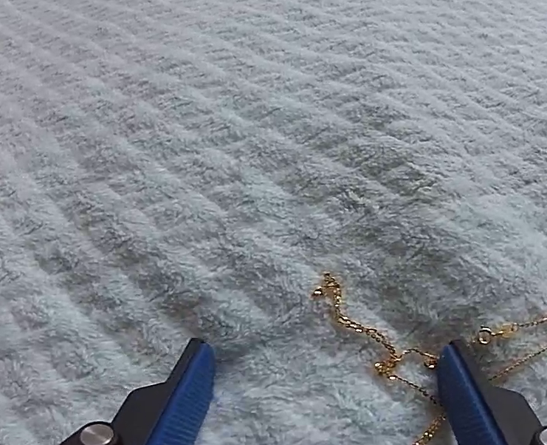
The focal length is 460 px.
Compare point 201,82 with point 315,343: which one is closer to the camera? point 315,343
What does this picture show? A thin gold chain lies on a fluffy, pale blue-grey textured fabric between two blue-padded gripper fingers.
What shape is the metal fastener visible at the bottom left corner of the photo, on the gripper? It is round.
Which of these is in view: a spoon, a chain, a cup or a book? Chain
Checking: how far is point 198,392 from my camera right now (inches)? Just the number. 4.0
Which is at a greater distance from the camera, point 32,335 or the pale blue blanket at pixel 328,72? pale blue blanket at pixel 328,72
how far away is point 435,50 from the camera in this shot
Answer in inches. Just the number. 7.9
